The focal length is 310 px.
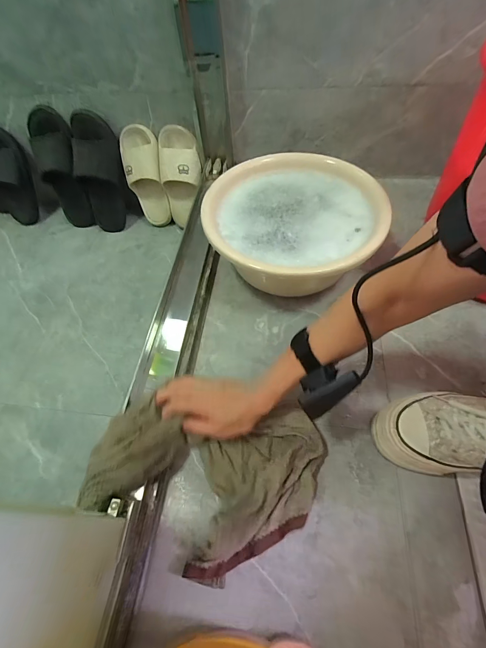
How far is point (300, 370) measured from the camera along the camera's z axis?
1.170 ft

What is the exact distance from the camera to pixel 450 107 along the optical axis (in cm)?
61.7

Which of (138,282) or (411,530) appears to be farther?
(138,282)

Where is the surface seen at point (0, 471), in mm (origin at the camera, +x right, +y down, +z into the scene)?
(-416, 253, 534)

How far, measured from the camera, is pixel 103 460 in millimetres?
374

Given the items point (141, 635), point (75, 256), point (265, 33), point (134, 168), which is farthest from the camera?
point (75, 256)

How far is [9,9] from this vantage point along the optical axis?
57.6cm

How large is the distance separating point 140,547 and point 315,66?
825mm

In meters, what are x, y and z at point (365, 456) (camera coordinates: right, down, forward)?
(0.166, 0.179, 0.421)

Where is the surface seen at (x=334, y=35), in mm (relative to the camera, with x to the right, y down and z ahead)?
(162, -511, 552)

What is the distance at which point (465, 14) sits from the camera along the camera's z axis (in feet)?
1.686

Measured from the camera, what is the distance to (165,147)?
0.719m

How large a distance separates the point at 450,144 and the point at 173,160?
611 millimetres

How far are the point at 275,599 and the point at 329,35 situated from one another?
0.851 meters

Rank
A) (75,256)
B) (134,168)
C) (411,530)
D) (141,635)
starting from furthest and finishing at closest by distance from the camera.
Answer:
(75,256) → (134,168) → (411,530) → (141,635)

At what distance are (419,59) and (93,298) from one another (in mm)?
809

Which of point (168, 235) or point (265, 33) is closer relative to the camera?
point (265, 33)

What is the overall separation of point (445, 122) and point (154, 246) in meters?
0.697

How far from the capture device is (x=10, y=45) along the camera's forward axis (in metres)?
0.630

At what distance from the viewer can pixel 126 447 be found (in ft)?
1.238

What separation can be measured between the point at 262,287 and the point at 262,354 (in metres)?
0.132

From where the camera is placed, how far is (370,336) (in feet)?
1.092

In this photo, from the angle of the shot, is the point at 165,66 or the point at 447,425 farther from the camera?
the point at 165,66
